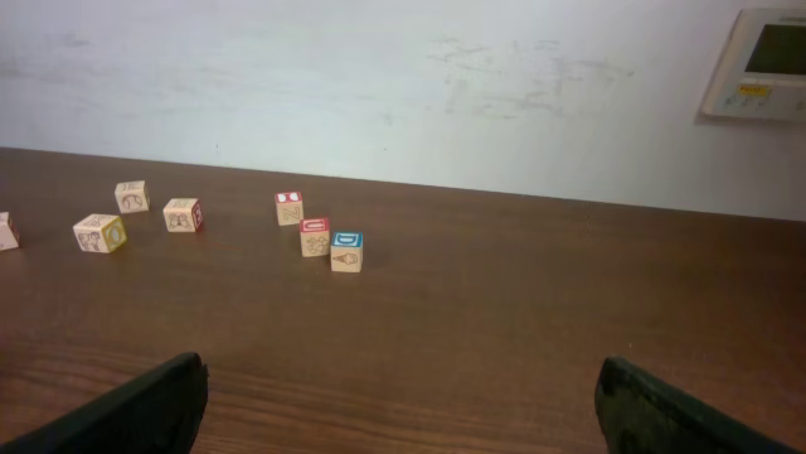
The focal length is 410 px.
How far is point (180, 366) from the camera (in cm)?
8.5
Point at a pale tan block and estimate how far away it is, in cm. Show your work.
Position in the image: (98, 231)
Opposite edges: (100, 215), (100, 251)
Span in the image = 251 - 215 = 36 px
True span: about 3.9 cm
Distance = focal length * true span / span in the image = 410 * 3.9 / 36 = 44.4 cm
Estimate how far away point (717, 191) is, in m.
0.596
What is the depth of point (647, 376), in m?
0.079
